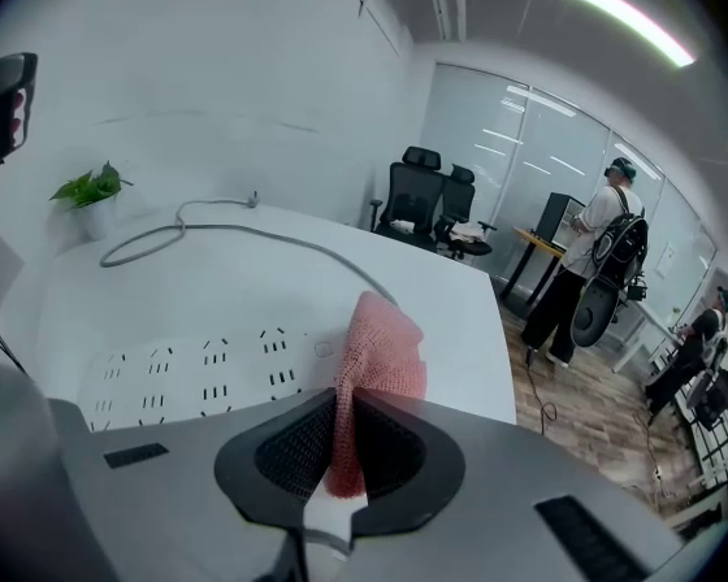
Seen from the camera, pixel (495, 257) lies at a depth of 226.3 cm.
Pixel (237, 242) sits 31.0 cm from the camera.
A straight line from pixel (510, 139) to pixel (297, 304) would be 276.5 cm long.
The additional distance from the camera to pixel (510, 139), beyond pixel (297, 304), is 137.2 cm.
